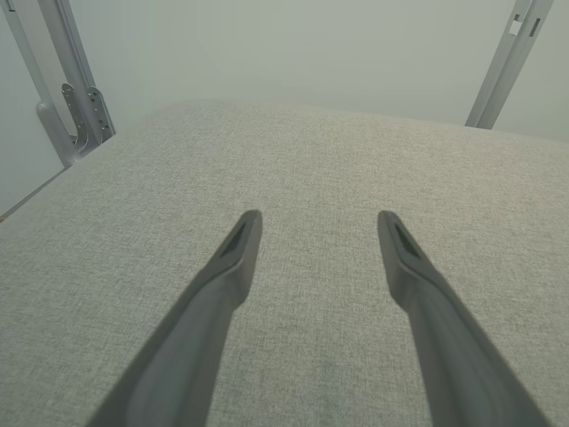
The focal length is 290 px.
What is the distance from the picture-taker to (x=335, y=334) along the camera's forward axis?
0.170 m

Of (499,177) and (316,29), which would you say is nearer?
(499,177)

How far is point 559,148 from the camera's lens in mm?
348

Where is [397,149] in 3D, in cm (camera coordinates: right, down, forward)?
(13.0, -7.4, 31.8)

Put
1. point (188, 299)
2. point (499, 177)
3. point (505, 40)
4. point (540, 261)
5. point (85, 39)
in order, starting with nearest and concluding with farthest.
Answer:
point (188, 299), point (540, 261), point (499, 177), point (505, 40), point (85, 39)

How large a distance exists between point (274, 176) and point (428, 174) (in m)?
0.156

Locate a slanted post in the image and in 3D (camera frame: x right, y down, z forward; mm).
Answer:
(507, 59), at (486, -337, 563)

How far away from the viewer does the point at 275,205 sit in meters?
0.246

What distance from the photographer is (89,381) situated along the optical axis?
156mm

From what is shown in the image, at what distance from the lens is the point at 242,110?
41.0 cm

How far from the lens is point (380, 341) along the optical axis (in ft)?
0.544

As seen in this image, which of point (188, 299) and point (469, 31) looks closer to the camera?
point (188, 299)

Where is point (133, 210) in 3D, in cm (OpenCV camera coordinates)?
(-12.2, -0.3, 24.5)

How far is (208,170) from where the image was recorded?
0.284m

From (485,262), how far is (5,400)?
0.300m

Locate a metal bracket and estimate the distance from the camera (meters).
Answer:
(73, 112), 0.783 meters

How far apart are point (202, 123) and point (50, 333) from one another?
0.271 meters

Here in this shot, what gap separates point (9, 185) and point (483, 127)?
109.2 cm

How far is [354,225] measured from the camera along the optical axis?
0.749ft
